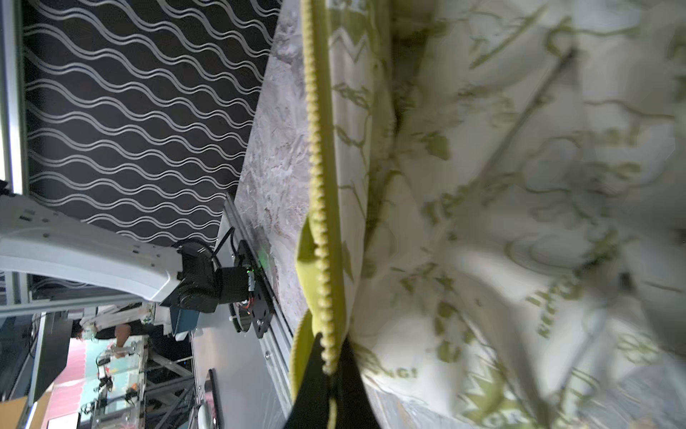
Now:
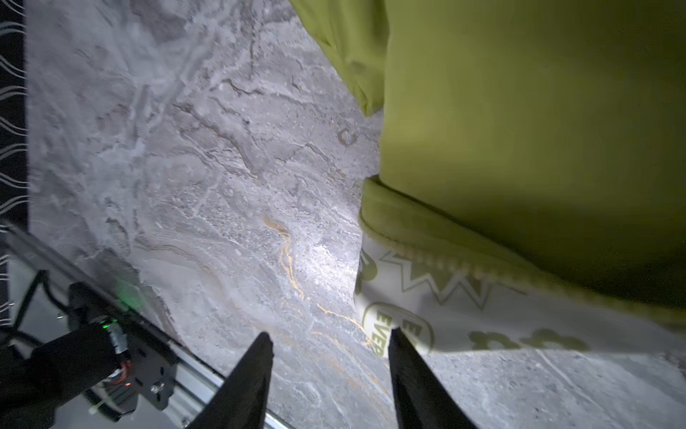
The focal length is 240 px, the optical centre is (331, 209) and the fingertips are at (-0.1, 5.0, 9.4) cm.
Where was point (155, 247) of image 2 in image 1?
[281, 234]
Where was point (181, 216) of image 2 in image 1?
[298, 220]
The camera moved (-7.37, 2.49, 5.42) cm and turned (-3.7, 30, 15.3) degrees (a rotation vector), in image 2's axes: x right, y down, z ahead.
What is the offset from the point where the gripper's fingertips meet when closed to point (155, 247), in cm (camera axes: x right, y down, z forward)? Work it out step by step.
Match in image 1: (281, 234)
Lens distortion: small
Corrected for the turn = (281, 234) rotated by (3.7, -30, -15.3) degrees = (130, 259)
Disparity in x = 130 - 155 = -25 px
Pixels from centre = 130 - 331 = -201 px
Depth = (focal length * move right - pixels from centre * move ahead) / disparity = (240 * (-7.37) - (-201) * 5.42) / (-25) = (-1768.8 - (-1089.42)) / (-25) = -679.38 / (-25) = 27.2 cm
Right of the camera: about -19.9 cm
Down from the camera: about 4.0 cm
From the fingertips = (right, down, depth) - fingertips = (-19.9, 4.0, 27.2) - (-0.1, 5.0, 9.4) = (-19.8, -1.0, 17.8) cm
If I closed now, would that point be between the fingertips? no
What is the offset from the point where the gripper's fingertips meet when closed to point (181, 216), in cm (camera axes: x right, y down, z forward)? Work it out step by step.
Match in image 1: (298, 220)
Lens distortion: small
Corrected for the turn = (298, 220) rotated by (3.7, -30, -15.3) degrees = (150, 235)
Disparity in x = 150 - 181 = -31 px
Pixels from centre = 150 - 331 = -181 px
Depth = (focal length * move right - pixels from centre * move ahead) / disparity = (240 * (-7.37) - (-181) * 5.42) / (-31) = (-1768.8 - (-981.02)) / (-31) = -787.78 / (-31) = 25.4 cm
Right of the camera = (x - centre x) * depth / focal length = (181 - 331) * 25.4 / 240 = -15.9 cm
Down from the camera = (y - centre y) * depth / focal length = (216 - 209) * 25.4 / 240 = 0.7 cm
From the fingertips = (right, down, depth) - fingertips = (-15.9, 0.7, 25.4) - (-0.1, 5.0, 9.4) = (-15.8, -4.3, 16.0) cm
If I closed now, would that point be between the fingertips? no
